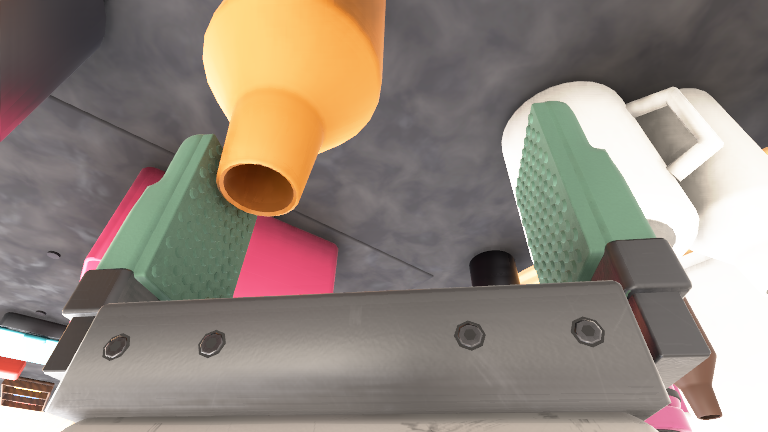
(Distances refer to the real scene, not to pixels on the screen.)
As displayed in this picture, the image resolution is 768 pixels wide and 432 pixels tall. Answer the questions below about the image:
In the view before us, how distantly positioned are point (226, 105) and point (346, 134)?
1.77 inches

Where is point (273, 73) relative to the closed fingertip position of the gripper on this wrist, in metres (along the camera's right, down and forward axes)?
(-0.032, -0.029, -0.006)

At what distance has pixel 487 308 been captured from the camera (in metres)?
0.064

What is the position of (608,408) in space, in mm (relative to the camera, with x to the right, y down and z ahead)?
(31, 27, 54)

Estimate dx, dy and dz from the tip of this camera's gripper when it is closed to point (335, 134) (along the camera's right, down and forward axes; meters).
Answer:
(-0.015, -0.013, 0.015)

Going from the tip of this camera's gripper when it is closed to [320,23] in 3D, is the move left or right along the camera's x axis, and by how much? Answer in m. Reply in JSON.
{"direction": "left", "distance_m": 0.018}

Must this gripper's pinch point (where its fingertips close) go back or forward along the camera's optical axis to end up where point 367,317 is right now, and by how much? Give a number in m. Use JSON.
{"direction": "back", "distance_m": 0.064}

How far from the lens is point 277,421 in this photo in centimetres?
5.8

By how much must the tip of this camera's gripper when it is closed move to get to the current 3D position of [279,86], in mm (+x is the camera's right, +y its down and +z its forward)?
(-30, -24, -6)

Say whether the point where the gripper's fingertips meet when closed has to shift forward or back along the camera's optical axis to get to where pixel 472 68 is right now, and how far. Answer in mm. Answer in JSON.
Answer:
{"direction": "forward", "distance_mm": 167}

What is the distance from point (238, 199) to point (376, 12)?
4.01 inches

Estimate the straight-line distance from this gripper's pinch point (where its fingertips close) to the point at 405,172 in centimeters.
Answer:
25.3

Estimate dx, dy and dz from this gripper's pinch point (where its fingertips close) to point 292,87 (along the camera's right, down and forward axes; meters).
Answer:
(-0.026, -0.024, -0.005)

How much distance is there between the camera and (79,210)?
16.99 inches

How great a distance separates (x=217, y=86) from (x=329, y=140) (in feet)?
0.143

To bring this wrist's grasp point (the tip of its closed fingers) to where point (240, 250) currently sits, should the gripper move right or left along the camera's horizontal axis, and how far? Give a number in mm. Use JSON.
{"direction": "left", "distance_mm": 46}

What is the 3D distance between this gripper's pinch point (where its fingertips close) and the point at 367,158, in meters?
0.241

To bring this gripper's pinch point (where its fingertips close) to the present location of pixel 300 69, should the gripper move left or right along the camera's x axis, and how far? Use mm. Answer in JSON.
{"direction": "left", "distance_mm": 24}

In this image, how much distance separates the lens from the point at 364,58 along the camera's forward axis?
5.59 inches

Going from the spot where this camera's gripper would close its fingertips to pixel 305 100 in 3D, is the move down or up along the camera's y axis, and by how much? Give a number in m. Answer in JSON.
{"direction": "up", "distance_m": 0.021}
